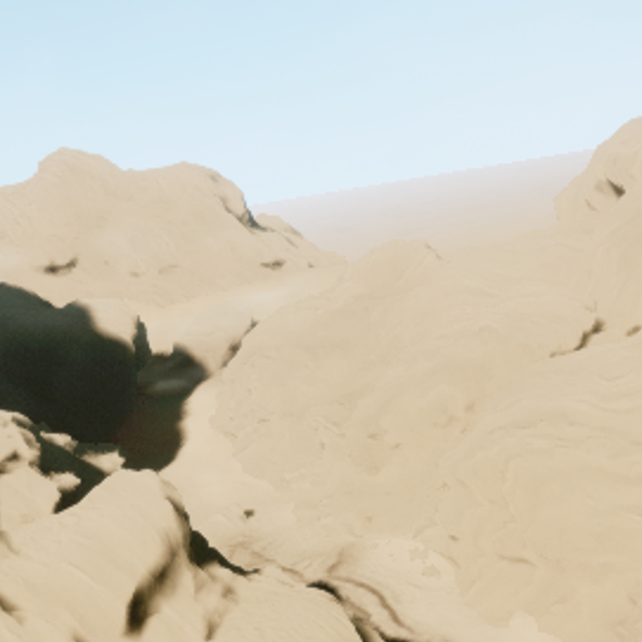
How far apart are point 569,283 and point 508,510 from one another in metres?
18.6

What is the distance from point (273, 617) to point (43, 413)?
142ft

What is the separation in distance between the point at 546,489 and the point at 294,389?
24.4 m

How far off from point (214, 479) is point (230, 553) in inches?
473

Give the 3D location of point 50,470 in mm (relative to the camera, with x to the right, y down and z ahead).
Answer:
(-18285, 10151, 48378)

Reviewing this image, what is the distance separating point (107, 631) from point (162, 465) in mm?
40239

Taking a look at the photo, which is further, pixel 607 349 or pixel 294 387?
pixel 294 387

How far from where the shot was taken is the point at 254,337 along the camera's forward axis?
61803 millimetres

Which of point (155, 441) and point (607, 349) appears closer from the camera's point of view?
point (607, 349)

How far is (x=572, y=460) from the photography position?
3659 cm

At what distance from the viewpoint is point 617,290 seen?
4722cm

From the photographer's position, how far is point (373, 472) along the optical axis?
165 ft

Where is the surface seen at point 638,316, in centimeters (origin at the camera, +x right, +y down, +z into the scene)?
(1701, -9, 4571)

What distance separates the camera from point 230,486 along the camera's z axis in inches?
2294

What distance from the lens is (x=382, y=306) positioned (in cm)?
5725

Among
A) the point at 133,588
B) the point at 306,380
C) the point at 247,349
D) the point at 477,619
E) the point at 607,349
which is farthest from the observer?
the point at 247,349

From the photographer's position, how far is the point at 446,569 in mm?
43133

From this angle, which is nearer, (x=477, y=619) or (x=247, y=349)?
(x=477, y=619)

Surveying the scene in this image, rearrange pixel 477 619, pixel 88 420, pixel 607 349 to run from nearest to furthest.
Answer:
pixel 477 619
pixel 607 349
pixel 88 420

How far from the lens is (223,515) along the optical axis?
168ft

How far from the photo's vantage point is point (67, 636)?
2465 cm

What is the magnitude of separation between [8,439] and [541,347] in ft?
108

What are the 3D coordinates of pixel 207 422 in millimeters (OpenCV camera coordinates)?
(-10810, 9554, 68816)
